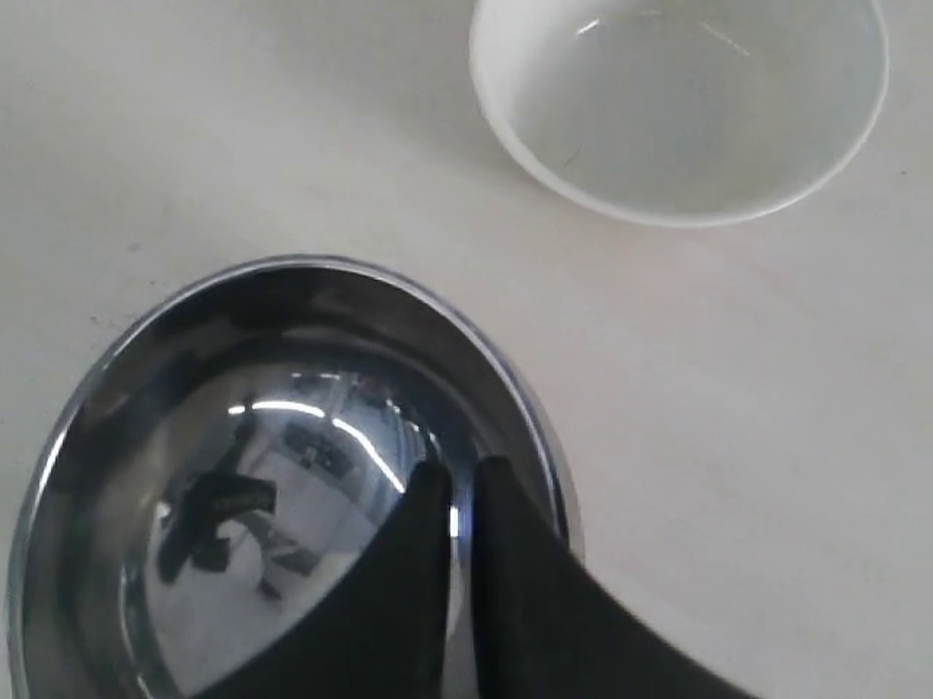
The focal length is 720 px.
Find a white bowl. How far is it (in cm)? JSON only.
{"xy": [665, 112], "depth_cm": 27.8}
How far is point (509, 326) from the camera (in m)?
0.26
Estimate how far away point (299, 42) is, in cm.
29.8
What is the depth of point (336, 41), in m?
0.30
